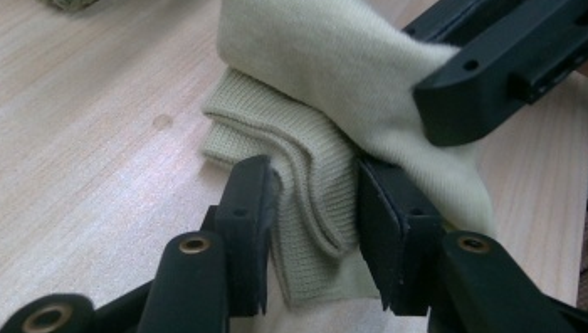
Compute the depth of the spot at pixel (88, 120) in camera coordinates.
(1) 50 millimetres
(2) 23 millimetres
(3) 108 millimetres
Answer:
(3) 108 millimetres
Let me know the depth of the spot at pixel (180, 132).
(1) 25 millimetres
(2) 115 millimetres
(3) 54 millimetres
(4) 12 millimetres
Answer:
(2) 115 millimetres
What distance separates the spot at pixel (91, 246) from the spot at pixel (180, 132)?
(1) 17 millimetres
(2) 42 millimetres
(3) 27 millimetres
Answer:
(2) 42 millimetres
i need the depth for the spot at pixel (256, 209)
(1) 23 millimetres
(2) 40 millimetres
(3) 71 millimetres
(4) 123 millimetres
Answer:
(3) 71 millimetres
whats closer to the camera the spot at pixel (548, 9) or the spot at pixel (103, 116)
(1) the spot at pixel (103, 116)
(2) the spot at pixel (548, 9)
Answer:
(2) the spot at pixel (548, 9)
